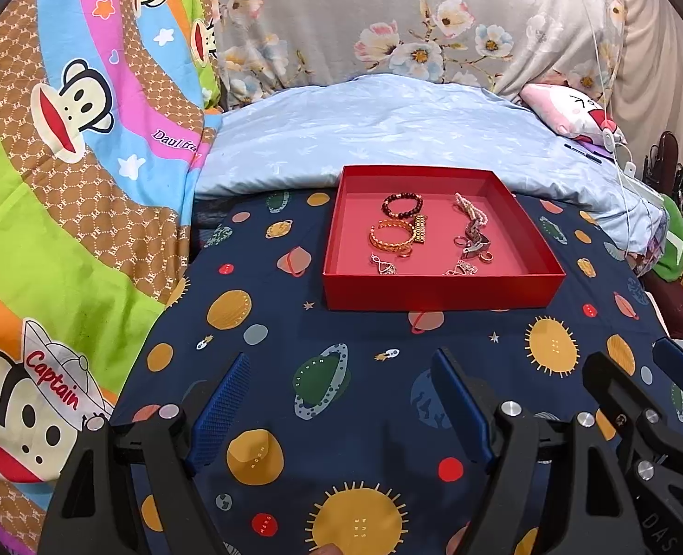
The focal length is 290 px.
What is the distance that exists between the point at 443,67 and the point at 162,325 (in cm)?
125.3

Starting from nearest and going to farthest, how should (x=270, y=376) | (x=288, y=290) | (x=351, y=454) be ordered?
(x=351, y=454)
(x=270, y=376)
(x=288, y=290)

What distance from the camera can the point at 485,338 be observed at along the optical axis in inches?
9.53

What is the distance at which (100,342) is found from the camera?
255 mm

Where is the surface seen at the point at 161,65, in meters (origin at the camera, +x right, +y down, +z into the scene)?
(-0.472, -0.558, 0.479)

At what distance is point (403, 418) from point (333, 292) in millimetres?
126

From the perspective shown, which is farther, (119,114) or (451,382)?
(119,114)

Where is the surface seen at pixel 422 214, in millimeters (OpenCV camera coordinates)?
(108, -84, 366)

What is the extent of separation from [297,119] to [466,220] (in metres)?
0.559

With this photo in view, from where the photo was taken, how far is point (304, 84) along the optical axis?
99.3cm

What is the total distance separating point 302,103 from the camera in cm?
84.5

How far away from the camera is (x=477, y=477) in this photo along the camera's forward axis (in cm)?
15.6

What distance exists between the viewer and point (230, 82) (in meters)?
0.916

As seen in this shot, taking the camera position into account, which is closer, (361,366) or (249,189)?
(361,366)

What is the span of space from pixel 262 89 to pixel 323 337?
118.1 centimetres

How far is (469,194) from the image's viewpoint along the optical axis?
0.420 metres

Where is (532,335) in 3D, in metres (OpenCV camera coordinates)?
(0.192, 0.058, 0.236)

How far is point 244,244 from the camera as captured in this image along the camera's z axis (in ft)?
1.226

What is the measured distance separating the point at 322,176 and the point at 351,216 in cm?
9.4

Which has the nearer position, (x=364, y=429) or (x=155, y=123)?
(x=364, y=429)

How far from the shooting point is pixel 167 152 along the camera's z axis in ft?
1.534

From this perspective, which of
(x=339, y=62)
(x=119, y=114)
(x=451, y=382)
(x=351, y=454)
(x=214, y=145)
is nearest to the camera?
(x=451, y=382)

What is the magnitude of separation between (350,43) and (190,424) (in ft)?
4.025
